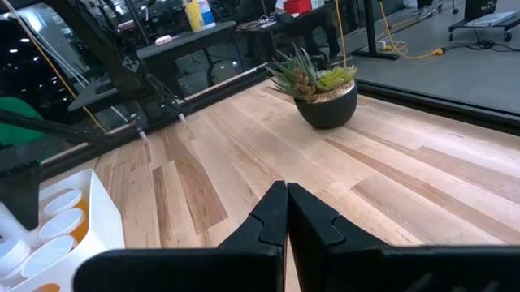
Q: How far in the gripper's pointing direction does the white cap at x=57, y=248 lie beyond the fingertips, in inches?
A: 4.1 in
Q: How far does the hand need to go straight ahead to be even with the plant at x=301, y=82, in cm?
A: 30.8 cm
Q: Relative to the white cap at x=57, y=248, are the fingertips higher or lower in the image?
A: Higher
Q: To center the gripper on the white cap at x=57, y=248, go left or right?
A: Left
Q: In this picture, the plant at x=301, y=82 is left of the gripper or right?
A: Right
